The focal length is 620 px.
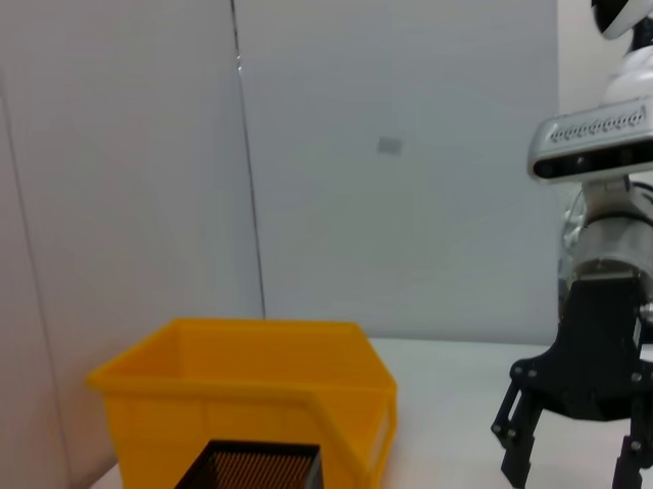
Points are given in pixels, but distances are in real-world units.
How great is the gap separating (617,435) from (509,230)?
289mm

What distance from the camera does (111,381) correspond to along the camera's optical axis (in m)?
0.466

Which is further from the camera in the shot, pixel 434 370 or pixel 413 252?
pixel 413 252

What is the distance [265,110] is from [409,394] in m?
0.408

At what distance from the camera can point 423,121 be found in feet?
2.532

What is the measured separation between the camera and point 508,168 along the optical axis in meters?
0.759

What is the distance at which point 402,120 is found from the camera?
30.63 inches

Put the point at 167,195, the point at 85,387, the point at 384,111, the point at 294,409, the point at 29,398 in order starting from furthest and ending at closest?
1. the point at 384,111
2. the point at 167,195
3. the point at 85,387
4. the point at 29,398
5. the point at 294,409

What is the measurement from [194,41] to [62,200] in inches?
11.35

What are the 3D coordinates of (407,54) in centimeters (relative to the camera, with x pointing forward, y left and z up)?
(76.0, -10.7, 23.5)

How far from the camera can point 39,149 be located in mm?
499

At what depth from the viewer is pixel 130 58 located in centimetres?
60.6

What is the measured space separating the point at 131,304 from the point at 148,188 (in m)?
0.118

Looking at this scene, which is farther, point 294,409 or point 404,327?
point 404,327

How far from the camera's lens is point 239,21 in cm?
80.4

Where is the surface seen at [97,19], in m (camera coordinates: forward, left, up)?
(0.563, 0.199, 0.205)

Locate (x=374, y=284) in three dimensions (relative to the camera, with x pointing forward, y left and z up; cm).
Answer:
(83.6, -7.5, -5.1)

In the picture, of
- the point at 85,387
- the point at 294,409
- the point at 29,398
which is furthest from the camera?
the point at 85,387

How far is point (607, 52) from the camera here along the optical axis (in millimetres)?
2244

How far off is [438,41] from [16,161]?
1.621 feet

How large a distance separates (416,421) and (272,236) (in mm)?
347

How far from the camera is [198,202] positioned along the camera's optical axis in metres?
0.723
